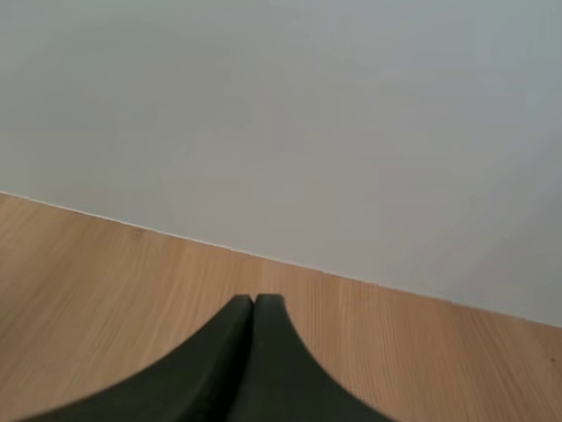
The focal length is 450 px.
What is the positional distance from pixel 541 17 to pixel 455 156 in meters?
0.13

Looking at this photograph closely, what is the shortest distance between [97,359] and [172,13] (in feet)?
0.89

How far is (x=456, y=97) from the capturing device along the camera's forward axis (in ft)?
1.20

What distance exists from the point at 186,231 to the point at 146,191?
0.06 meters

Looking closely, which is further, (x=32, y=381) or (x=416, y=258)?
(x=416, y=258)

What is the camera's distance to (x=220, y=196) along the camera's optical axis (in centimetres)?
44.3

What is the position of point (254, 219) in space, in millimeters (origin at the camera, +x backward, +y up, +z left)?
(-457, -8, 26)

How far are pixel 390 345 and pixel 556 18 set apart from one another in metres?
0.32

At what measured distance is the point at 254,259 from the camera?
1.567 feet

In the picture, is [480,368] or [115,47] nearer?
[115,47]

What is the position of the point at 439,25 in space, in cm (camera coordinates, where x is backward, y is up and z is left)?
(-33.5, 14.5, -12.4)

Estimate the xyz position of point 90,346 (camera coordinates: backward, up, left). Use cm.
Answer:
(-35.3, -10.4, 14.6)

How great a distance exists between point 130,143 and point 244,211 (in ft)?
0.41

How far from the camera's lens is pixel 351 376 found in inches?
15.18

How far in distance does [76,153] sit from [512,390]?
471 millimetres

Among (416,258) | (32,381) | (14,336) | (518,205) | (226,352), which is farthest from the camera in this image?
(416,258)

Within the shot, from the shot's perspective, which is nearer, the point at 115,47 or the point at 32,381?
the point at 32,381

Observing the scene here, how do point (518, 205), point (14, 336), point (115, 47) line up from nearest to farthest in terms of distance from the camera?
point (14, 336)
point (115, 47)
point (518, 205)

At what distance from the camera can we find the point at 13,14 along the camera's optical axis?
0.36 m

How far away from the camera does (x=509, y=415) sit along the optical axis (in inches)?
15.41

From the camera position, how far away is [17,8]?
0.36 m

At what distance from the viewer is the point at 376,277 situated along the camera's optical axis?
488 mm

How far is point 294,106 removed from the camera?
0.38m
